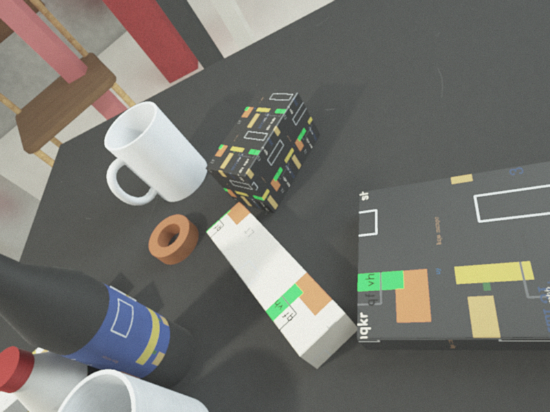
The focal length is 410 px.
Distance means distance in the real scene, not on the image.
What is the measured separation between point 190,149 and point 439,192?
0.310 meters

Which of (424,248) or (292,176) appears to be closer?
(424,248)

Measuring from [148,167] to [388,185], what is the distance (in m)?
0.277

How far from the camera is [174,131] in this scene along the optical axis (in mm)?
495

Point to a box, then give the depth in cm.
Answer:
(282, 287), 34.4 cm

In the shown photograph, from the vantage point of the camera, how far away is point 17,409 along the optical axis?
411mm

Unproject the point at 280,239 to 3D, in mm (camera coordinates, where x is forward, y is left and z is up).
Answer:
(422, -5, -35)

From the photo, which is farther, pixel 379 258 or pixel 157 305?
pixel 157 305

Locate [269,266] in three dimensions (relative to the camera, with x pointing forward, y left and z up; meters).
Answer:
(0.362, 0.005, -0.054)

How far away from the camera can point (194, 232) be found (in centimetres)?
47.5

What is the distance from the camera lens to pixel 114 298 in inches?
12.62

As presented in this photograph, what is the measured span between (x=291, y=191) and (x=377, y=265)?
153 mm

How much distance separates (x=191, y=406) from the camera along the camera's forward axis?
13.07 inches

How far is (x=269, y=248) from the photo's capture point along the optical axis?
0.374 m

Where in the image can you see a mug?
[153,155]

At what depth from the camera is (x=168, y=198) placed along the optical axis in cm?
53.6

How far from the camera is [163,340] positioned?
0.355m

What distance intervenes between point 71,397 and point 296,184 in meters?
0.287

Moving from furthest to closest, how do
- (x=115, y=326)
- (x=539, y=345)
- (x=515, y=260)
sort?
(x=115, y=326) > (x=515, y=260) > (x=539, y=345)
